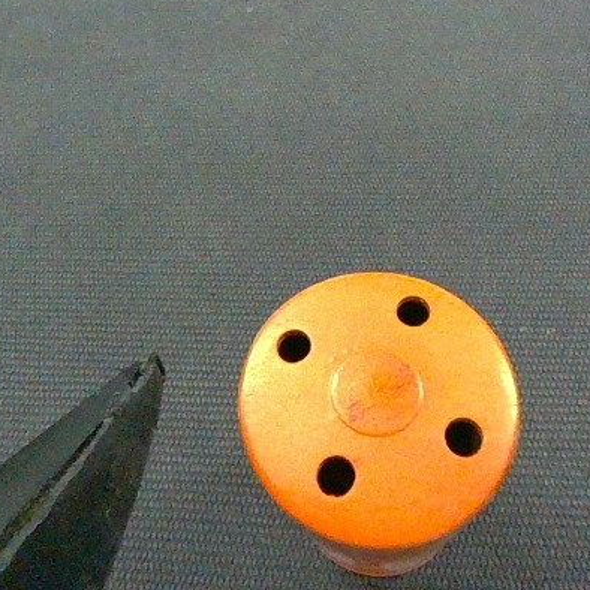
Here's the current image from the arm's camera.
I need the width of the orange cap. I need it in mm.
approx. 43 mm
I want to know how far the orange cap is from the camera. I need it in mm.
approx. 92 mm
